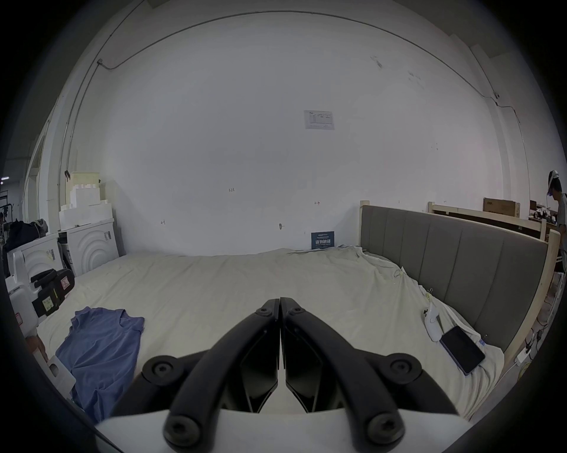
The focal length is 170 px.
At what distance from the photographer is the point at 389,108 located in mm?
1060

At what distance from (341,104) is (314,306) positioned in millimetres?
1409

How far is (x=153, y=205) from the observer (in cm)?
114.8

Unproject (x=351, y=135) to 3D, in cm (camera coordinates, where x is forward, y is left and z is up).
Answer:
(111.4, -52.6, 71.2)

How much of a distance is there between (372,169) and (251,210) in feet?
3.253

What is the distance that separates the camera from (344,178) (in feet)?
3.840

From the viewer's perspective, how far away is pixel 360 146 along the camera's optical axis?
1.130 metres

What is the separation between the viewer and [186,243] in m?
1.208

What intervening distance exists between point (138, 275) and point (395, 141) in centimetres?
214.5

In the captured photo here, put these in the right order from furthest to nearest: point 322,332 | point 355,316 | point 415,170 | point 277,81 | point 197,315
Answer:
point 415,170, point 277,81, point 197,315, point 355,316, point 322,332

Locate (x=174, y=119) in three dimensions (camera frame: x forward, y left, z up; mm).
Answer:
(1027, 928, 916)

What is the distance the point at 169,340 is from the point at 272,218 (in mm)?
978

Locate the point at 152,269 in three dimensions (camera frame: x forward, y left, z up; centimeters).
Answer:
(82.7, 83.0, -27.0)

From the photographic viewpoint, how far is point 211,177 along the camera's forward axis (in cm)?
113.5

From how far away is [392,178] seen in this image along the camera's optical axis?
3.868ft

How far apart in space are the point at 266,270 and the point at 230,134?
99.0cm

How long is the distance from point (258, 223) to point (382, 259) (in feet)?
2.759

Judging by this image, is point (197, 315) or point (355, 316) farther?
point (197, 315)

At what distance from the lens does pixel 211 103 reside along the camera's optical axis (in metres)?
1.025

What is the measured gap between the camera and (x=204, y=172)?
1.127 meters

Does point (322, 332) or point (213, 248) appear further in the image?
point (213, 248)

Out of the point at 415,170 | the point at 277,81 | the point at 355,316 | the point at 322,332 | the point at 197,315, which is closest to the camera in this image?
the point at 322,332
